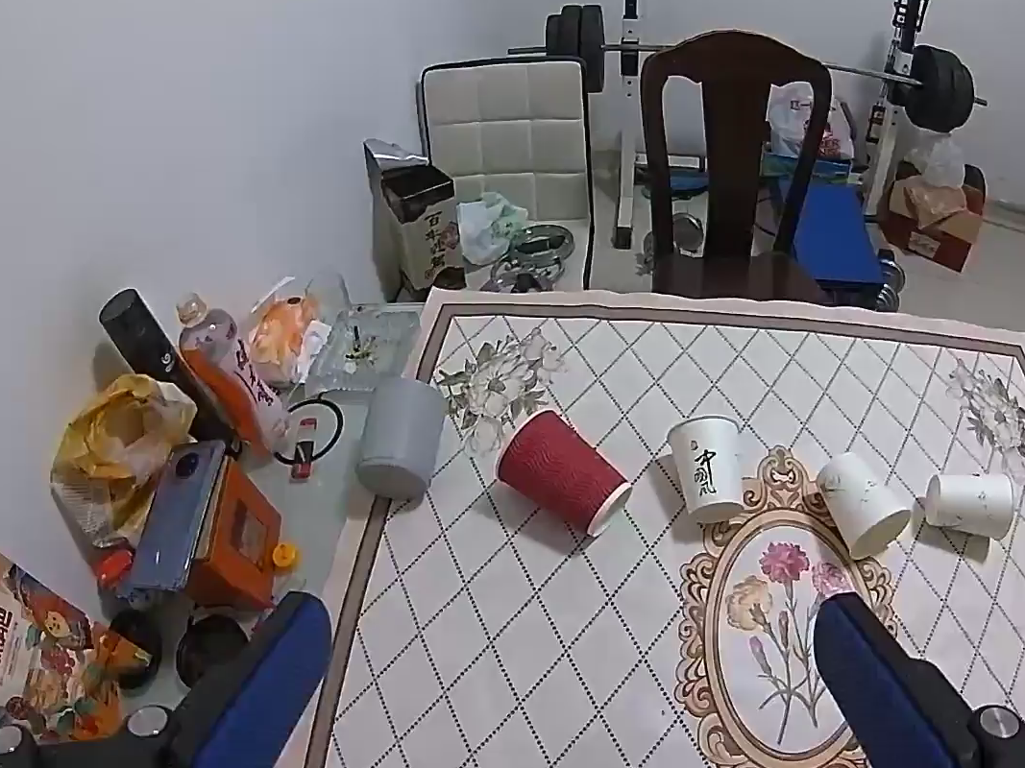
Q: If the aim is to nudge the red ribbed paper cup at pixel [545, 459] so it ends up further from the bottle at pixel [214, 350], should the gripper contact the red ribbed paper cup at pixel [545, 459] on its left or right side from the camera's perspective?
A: left
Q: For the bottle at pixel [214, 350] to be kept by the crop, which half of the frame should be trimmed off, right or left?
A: right
